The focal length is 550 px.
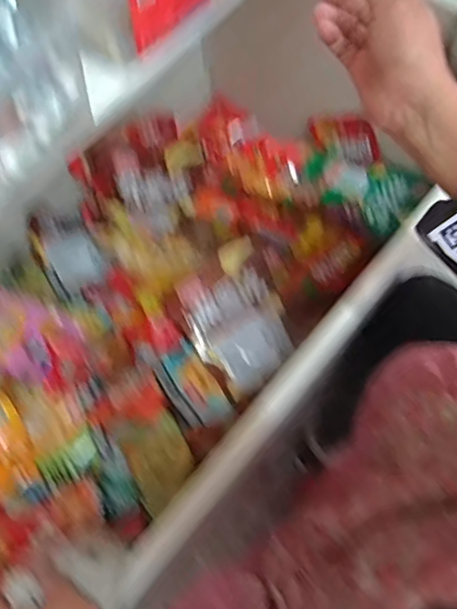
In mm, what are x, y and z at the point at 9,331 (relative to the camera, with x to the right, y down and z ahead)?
(-362, 47, 918)

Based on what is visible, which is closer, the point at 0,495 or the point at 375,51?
the point at 375,51

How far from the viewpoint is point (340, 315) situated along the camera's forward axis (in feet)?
1.84

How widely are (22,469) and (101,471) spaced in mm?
121

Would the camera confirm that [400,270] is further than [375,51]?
Yes

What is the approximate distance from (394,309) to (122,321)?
1.561 feet

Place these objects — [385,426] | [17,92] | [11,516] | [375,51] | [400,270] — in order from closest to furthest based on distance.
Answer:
[375,51] → [17,92] → [400,270] → [385,426] → [11,516]

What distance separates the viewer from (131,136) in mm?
996

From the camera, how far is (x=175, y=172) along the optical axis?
3.143ft

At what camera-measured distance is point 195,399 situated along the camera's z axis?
83.9 cm

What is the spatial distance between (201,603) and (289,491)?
1.497ft

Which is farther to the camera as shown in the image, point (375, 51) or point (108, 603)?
point (108, 603)

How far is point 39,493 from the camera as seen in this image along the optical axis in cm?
86.4

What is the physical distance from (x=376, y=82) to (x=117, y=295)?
74.0cm

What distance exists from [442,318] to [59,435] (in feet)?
2.02

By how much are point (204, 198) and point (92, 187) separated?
0.708 feet

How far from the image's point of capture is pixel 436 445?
528 millimetres

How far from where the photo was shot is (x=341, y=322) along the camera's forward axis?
55.6cm

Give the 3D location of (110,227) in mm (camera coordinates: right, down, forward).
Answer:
(-216, -140, 1017)

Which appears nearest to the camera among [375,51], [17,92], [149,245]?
[375,51]

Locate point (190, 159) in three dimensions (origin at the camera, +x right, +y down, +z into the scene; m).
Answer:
(-0.064, -0.247, 0.952)

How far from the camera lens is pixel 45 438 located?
894 mm

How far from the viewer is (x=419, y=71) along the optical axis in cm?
35.9
